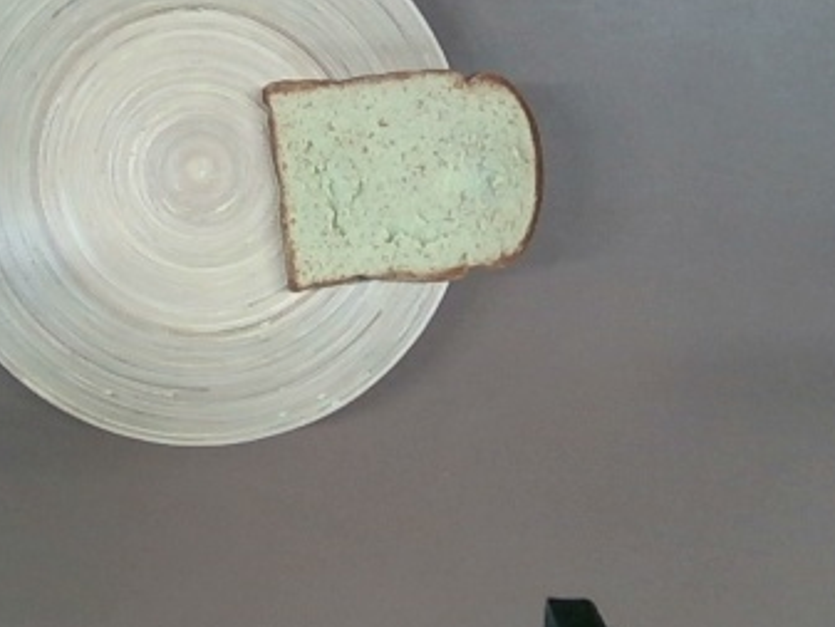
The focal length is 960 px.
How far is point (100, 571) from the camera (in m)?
0.600
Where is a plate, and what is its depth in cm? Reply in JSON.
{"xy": [95, 159], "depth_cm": 54.8}
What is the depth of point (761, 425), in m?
0.579
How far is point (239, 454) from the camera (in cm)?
58.9
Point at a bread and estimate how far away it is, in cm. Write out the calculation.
Location: (407, 172)
Edge pixels: (278, 187), (537, 166)
Span in the image = sqrt((537 - 278)^2 + (187 - 166)^2) = 260 px
Physical span: about 14.1 cm
Depth = focal length * physical span / span in the image = 960 * 14.1 / 260 = 52.1 cm
